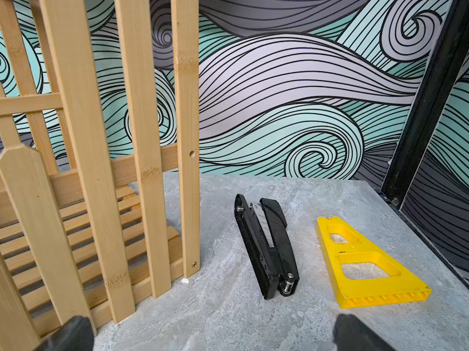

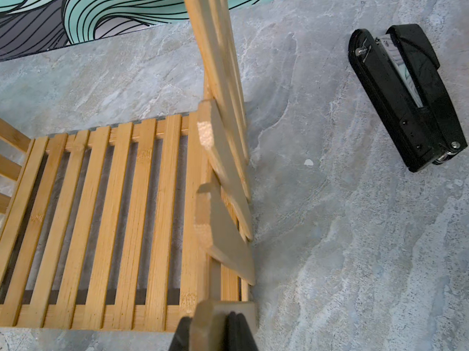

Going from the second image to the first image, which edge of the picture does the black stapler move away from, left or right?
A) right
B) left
A
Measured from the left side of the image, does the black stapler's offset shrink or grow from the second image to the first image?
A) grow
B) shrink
B
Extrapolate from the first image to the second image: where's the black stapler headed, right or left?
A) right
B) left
A
